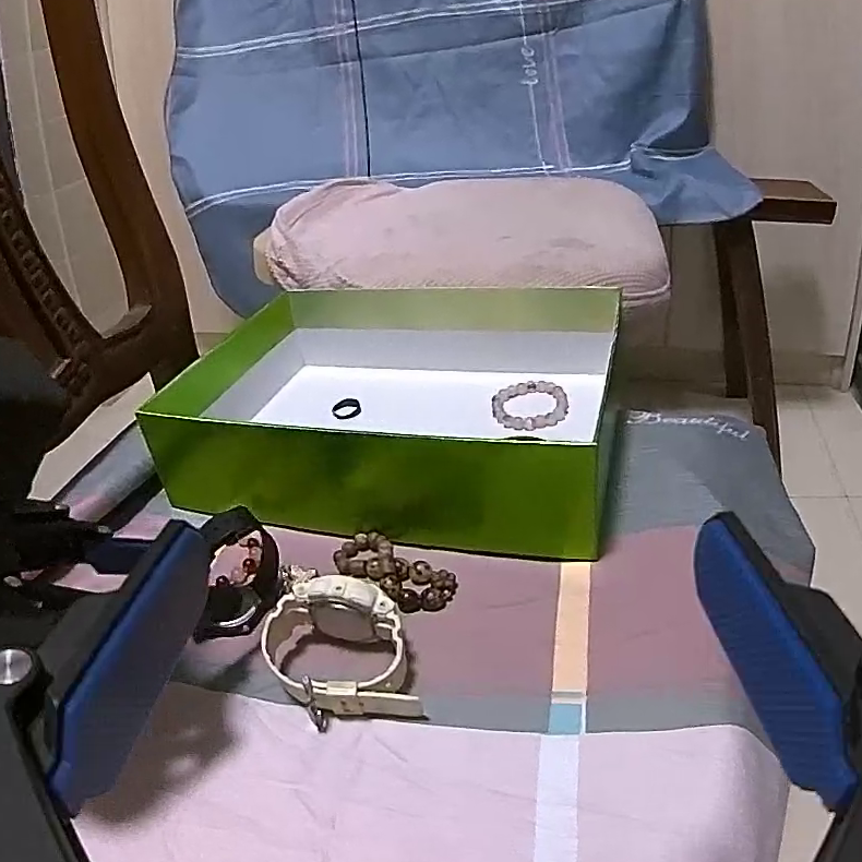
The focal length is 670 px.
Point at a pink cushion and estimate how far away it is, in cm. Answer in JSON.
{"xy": [466, 246], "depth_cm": 58.3}
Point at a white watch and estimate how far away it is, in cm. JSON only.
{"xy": [340, 627], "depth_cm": 28.7}
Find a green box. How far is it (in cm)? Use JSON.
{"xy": [378, 475], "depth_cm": 33.6}
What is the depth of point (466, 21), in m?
1.04
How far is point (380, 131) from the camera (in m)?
1.09
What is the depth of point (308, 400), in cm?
51.3
